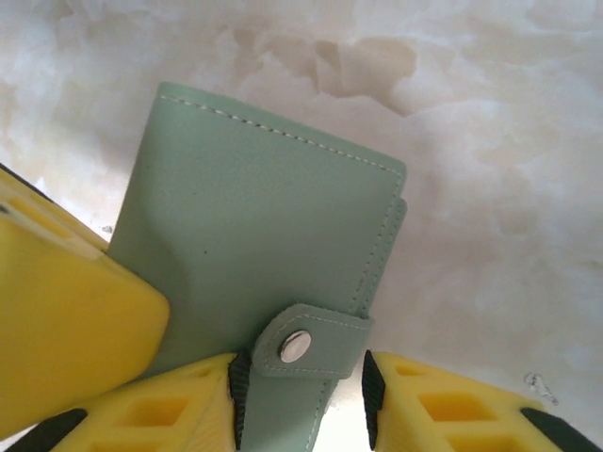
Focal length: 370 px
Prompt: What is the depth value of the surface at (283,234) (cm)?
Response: 8

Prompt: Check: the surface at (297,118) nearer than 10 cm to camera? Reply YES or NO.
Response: NO

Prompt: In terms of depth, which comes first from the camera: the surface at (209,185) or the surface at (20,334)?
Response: surface at (20,334)

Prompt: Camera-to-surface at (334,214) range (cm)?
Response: 9

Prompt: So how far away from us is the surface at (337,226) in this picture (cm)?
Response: 9

